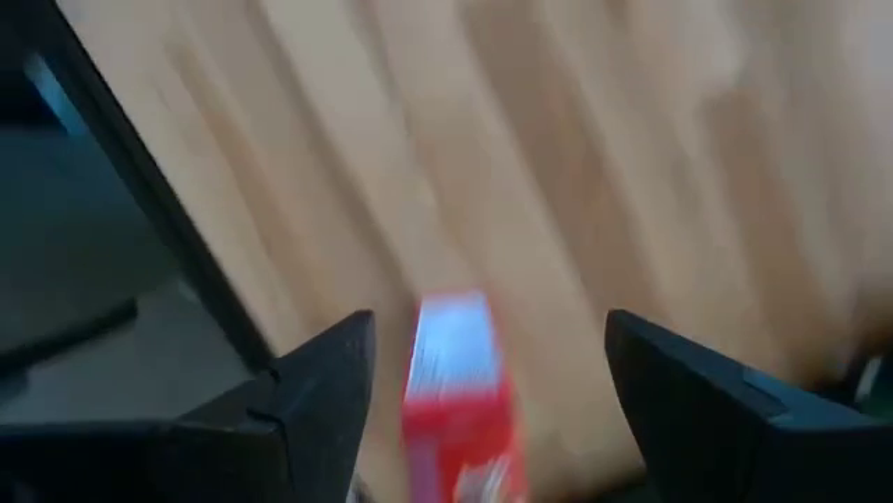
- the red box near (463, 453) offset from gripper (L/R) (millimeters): 7 left
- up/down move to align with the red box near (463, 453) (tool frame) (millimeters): 65 down
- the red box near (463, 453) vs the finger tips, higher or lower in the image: lower
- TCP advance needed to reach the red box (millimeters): 27
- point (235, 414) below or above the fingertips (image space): below
